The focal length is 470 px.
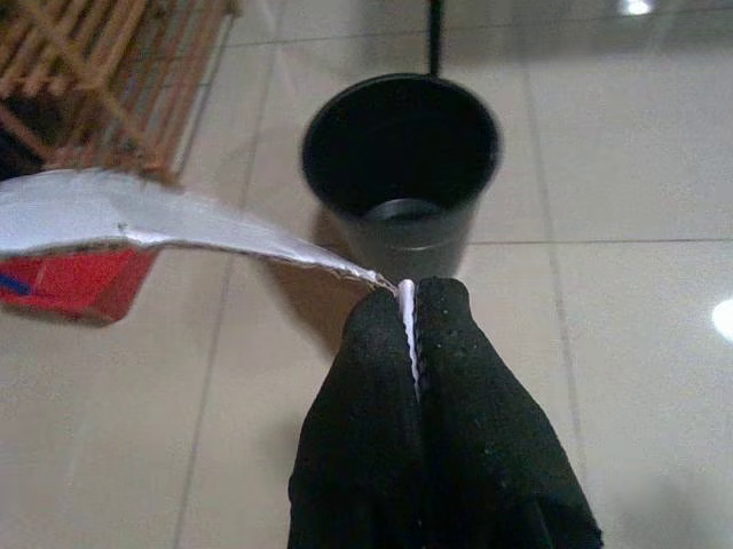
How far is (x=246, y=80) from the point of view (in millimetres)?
1035

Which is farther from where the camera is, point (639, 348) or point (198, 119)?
point (198, 119)

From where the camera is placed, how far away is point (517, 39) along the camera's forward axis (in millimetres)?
988

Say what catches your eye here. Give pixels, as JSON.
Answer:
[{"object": "flat silver-white wrapper", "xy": [149, 217]}, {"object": "bin", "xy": [402, 166]}]

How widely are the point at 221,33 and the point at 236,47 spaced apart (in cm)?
6.4

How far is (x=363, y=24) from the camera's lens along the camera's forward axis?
1.061 meters

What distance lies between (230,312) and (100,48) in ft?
1.487

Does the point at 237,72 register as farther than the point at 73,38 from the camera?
Yes

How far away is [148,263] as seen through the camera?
83.7 cm

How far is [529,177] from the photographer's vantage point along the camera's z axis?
0.851 meters

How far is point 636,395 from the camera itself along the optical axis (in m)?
0.676

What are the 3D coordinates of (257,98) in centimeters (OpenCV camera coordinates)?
(-24.5, -38.1, 100.7)

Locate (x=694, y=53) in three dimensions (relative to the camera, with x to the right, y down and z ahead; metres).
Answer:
(0.639, -0.438, 0.915)

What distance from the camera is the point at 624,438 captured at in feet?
2.145

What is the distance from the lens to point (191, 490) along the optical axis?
69.5 centimetres

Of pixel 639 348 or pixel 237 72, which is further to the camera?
pixel 237 72

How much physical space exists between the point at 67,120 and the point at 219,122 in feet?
0.942

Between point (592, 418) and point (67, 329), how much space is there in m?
0.880
